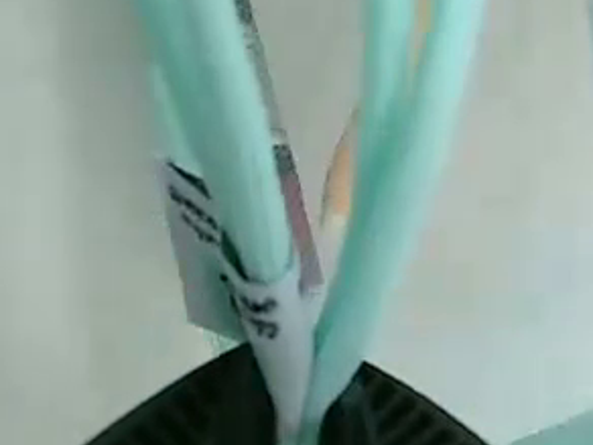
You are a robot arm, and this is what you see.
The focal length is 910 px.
(1) I'm trying to figure out if point (17, 283) or point (254, 189) is closer to the camera. Which?
Solution: point (254, 189)
(2) I'm wondering how far the loop narrows at (293, 395) is from point (254, 189). Use millimetres.
Solution: 32 millimetres
(3) am i right that point (277, 88) is further from camera than the loop narrows at (293, 395)
Write 1 for yes and 0 for no.
Solution: 1
(4) How far are point (277, 88) and point (360, 395) from each other, in millimetres?
Solution: 131 millimetres
(5) How far apart, point to point, are point (291, 399) and point (17, 283), in millimetres?
Solution: 143 millimetres
(6) How far from the camera would you say point (315, 74) is, in millimetres?
Solution: 237 millimetres
(7) i need the depth for point (13, 368)
Use millimetres.
Solution: 250 millimetres
